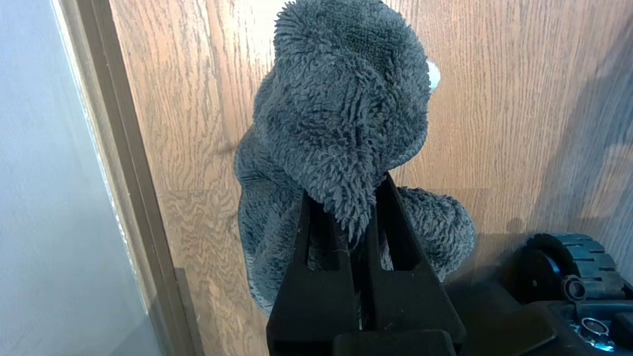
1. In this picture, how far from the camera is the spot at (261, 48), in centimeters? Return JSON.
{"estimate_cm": 45.0}
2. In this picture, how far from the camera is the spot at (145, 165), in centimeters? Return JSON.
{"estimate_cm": 51.8}
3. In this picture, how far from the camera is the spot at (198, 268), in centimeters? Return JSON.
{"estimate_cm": 61.0}
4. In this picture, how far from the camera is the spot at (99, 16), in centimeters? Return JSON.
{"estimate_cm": 41.6}
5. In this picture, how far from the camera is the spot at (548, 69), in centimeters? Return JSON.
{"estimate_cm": 45.1}
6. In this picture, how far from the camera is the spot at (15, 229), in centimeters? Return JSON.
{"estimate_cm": 33.5}
